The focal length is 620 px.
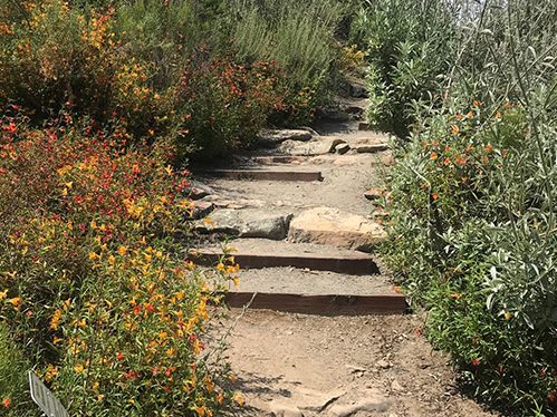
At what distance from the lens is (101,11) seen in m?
6.81

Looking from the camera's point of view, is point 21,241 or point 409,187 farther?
point 409,187

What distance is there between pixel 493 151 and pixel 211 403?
2136 mm

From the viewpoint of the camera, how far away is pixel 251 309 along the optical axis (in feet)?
13.4

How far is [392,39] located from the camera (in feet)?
19.4

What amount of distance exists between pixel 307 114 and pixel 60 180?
18.2 ft

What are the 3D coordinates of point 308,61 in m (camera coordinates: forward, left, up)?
(9.28, -0.45, 2.22)

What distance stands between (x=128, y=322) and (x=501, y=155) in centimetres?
228

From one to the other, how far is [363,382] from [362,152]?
14.1ft

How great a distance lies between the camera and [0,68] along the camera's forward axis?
531cm

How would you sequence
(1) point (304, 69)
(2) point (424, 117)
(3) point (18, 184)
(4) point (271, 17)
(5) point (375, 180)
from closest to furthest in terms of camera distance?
(3) point (18, 184) < (2) point (424, 117) < (5) point (375, 180) < (1) point (304, 69) < (4) point (271, 17)

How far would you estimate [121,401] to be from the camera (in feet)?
7.06

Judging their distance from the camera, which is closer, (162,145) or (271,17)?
(162,145)

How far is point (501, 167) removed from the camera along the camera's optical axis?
3.40 m

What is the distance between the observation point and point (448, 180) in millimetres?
3915

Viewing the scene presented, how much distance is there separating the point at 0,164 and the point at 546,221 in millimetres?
3272

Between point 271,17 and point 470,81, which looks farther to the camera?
point 271,17

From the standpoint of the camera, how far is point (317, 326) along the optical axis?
13.2 ft

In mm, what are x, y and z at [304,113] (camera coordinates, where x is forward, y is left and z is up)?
(8935, -367, 1386)

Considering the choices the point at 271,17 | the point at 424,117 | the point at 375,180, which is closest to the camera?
the point at 424,117

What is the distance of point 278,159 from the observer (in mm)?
7121

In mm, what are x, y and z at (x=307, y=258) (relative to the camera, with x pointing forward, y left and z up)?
(4539, -207, -359)

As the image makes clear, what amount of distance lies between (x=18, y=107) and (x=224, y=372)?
3.51 metres
